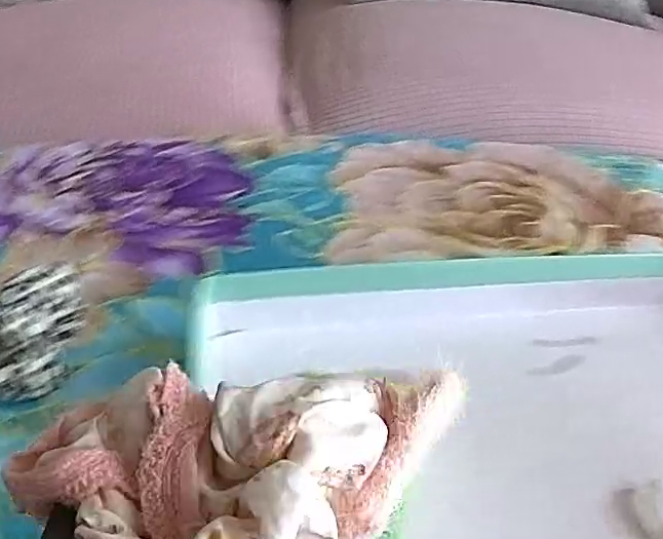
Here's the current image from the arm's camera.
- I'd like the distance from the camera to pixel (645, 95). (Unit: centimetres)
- About 54.1 centimetres from the camera.
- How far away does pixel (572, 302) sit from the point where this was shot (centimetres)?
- Pixel (572, 302) sits about 28.4 centimetres away.
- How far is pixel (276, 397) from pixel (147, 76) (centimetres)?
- Around 47.2 centimetres, point to point.
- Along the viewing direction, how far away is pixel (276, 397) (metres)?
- 0.110 metres.
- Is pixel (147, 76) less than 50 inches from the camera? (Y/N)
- Y
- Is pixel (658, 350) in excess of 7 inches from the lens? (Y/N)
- Y
